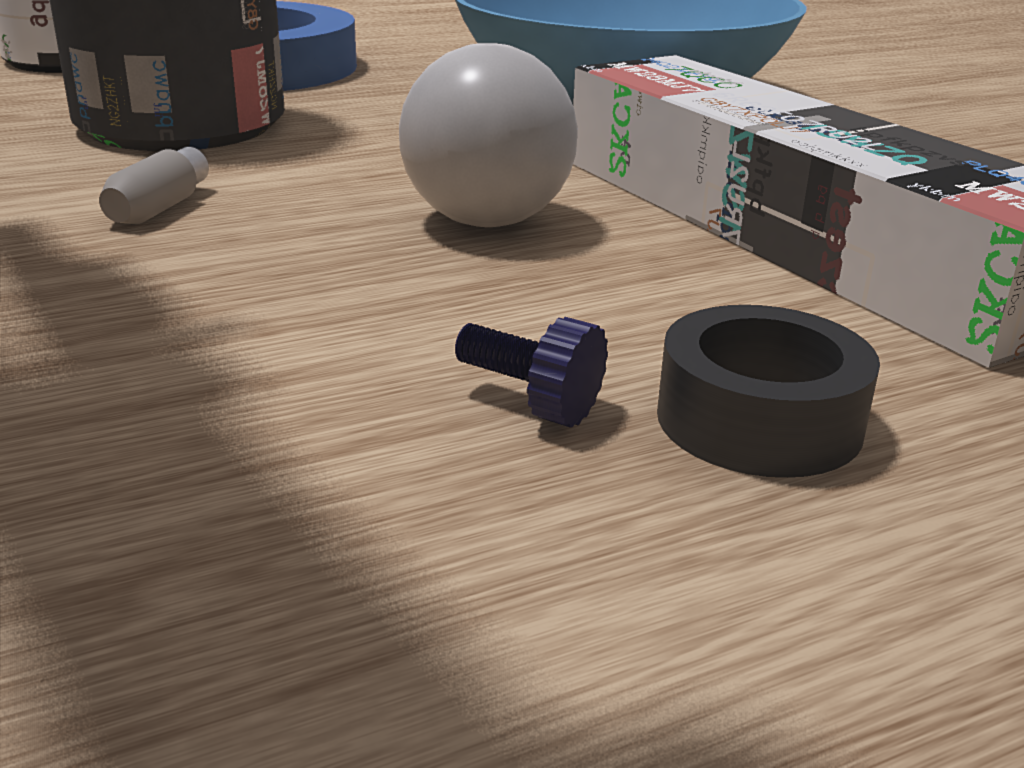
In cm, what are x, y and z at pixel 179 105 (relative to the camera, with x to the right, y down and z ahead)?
(-12.8, -10.7, 41.0)

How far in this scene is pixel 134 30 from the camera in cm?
39.4

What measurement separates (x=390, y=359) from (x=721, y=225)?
136 millimetres

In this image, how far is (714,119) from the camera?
1.123 feet

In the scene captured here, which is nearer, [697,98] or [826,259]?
[826,259]

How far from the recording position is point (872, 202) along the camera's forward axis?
0.294 m

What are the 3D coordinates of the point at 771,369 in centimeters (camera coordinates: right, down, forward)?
(6.3, -0.4, 25.9)

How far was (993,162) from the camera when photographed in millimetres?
305

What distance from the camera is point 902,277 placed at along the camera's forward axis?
291 millimetres

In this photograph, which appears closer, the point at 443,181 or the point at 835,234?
the point at 835,234

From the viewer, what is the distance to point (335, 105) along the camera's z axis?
1.613ft

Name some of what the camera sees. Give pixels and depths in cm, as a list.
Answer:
- ball (488,135): 31.9 cm

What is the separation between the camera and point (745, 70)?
0.461 meters

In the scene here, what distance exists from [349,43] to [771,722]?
0.453 m

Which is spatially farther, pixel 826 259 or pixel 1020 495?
pixel 826 259

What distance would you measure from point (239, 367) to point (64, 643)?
0.100 metres

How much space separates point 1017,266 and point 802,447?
0.274 feet

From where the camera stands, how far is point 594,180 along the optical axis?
40.4cm
